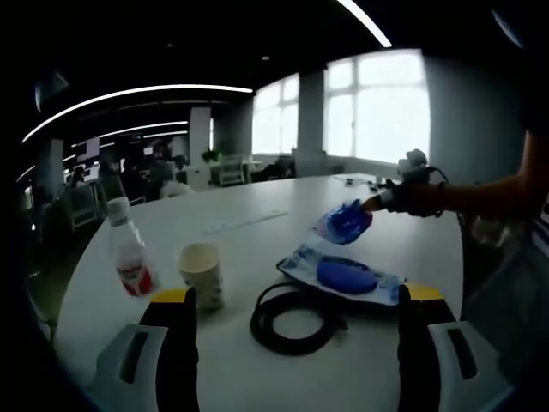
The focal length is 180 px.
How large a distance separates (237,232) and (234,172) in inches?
119.14

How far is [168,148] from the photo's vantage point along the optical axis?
450.1 cm

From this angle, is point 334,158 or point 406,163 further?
point 334,158

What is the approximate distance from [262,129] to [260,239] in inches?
166.19

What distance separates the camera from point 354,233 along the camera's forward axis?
373mm

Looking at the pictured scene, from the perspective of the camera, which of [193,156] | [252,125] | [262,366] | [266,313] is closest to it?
[262,366]

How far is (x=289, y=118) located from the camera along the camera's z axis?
3.375 m

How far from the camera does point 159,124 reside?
13.389 feet

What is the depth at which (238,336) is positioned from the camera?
18.4 cm

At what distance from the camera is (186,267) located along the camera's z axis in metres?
0.215

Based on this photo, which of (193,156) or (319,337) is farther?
(193,156)

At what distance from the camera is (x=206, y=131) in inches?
190.80

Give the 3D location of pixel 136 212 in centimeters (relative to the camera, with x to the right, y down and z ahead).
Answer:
(-69.3, 0.5, 59.2)

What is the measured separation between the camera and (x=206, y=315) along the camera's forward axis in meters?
0.208

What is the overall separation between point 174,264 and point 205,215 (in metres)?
0.308

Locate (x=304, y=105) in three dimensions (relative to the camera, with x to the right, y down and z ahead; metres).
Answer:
(0.231, -1.958, 2.964)

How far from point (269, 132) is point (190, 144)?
2719 mm

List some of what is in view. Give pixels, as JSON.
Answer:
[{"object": "cable coil", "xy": [292, 318]}]
